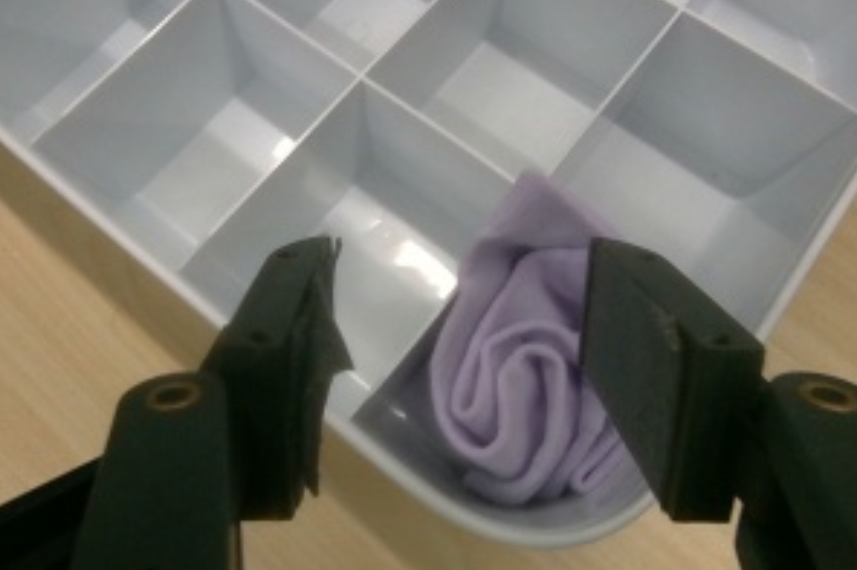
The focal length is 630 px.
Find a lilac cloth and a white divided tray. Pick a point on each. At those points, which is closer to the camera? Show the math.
Lilac cloth: pixel (522, 423), depth ~ 14.9 cm
White divided tray: pixel (273, 67), depth ~ 22.8 cm
Depths: 14.9 < 22.8
Closer: lilac cloth
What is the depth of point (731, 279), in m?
0.188
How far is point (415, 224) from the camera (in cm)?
22.8
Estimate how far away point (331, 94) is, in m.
0.212
